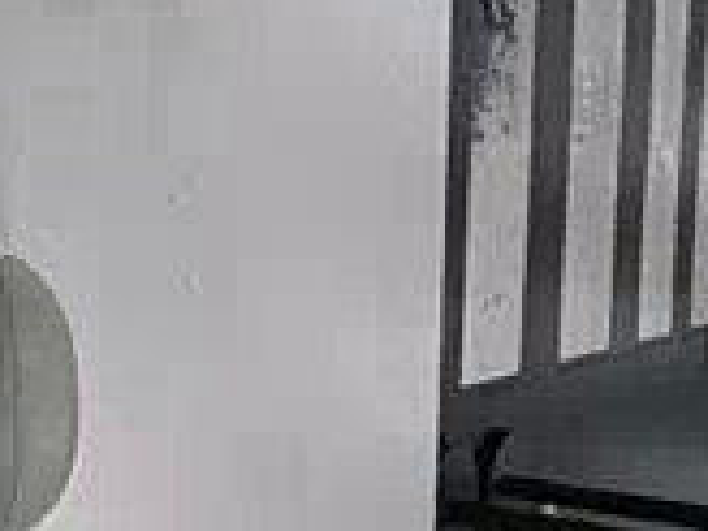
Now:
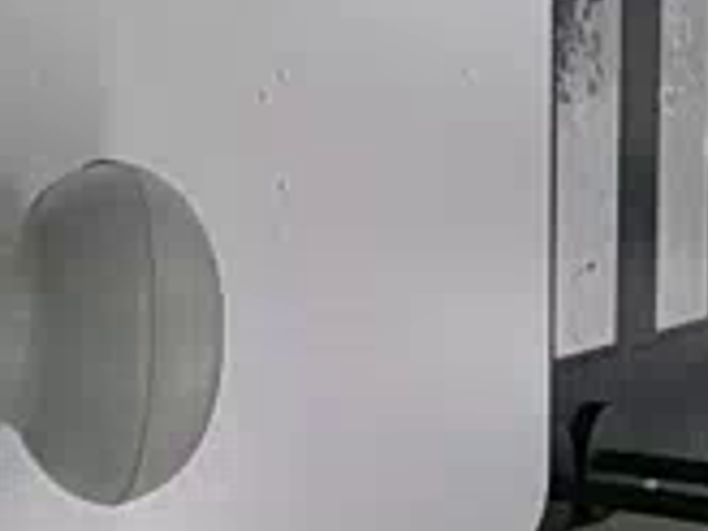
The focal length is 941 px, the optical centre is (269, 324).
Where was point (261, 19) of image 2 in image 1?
[173, 127]
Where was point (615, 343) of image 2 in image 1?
[519, 373]
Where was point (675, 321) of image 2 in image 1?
[578, 352]
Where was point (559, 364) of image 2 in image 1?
[459, 397]
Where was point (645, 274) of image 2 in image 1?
[550, 308]
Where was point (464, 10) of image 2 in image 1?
[365, 106]
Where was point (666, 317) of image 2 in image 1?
[569, 348]
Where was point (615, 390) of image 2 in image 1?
[518, 418]
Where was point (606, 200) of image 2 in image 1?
[515, 235]
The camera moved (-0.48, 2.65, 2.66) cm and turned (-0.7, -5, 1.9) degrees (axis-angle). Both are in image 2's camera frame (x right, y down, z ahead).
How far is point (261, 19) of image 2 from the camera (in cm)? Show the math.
Match in image 1: (173, 127)
Lens distortion: small
Without the rotation = (173, 127) rotated by (0.7, 5, -1.9) degrees = (249, 118)
Parallax in y = 118 - 19 = 99 px
Pixels from centre = 118 - 324 = -206 px
Depth = (focal length × move down - pixels from centre × move ahead) / parallax = (941 × 2.65 - (-206) × 2.66) / 99 = (2493.65 - (-547.96)) / 99 = 3041.61 / 99 = 30.7 cm
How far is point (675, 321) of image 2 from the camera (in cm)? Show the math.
Match in image 1: (578, 352)
Lens distortion: small
Without the rotation = (578, 352) rotated by (0.7, 5, -1.9) degrees = (672, 329)
Parallax in y = 329 - 321 = 8 px, too small to triangulate
Depth by eye ≈ 297.9 cm
